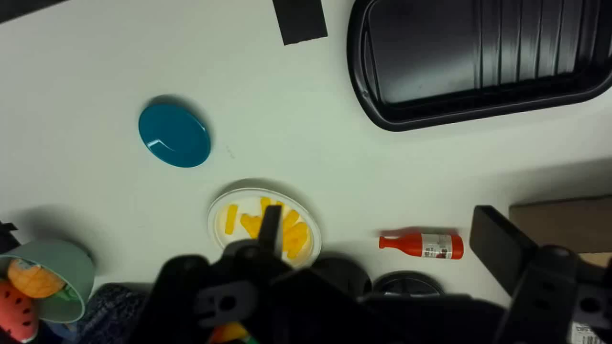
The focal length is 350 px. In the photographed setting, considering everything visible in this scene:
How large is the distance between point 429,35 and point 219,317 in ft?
1.153

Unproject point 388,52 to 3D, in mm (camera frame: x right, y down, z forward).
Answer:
(87, -129, 374)

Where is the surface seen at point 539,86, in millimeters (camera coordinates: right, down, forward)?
(241, -90, 365)

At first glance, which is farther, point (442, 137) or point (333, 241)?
point (333, 241)

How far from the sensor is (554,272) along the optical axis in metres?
0.098

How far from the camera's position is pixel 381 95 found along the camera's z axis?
398mm

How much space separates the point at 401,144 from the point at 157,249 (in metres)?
0.461

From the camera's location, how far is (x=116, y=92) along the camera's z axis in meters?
0.453

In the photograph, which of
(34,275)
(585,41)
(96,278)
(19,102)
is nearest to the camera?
(585,41)

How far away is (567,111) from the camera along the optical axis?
38.8cm

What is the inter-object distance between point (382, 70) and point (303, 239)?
0.926 feet

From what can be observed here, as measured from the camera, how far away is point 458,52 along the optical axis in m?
0.366

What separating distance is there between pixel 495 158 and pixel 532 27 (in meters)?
0.154

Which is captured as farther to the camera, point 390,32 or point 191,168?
point 191,168

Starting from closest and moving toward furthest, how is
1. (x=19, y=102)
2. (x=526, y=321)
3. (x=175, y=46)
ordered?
(x=526, y=321) < (x=175, y=46) < (x=19, y=102)

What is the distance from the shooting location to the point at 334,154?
1.510 feet

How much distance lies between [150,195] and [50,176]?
162 millimetres

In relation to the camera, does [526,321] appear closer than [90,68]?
Yes

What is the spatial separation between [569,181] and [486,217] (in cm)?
38.1

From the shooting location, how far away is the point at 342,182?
1.590 feet

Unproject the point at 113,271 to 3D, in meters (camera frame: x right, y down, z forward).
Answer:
(-0.374, 0.190, 0.678)

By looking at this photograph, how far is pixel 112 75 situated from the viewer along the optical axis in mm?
440

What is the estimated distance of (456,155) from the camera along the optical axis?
43.7 cm
